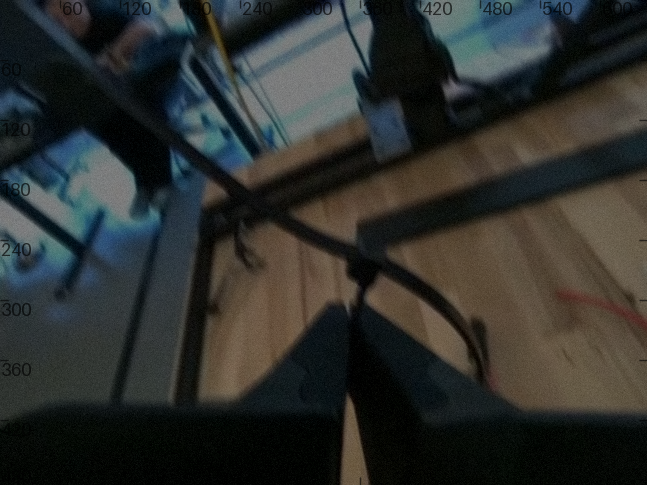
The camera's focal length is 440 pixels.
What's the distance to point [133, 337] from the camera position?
about 6.4 ft
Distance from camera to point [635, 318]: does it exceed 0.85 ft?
yes
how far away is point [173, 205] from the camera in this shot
about 8.6 ft
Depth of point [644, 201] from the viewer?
about 1.4 ft
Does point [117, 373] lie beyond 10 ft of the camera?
no
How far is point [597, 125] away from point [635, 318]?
about 0.8 ft
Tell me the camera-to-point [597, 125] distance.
about 1.6 ft
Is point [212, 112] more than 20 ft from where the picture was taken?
no
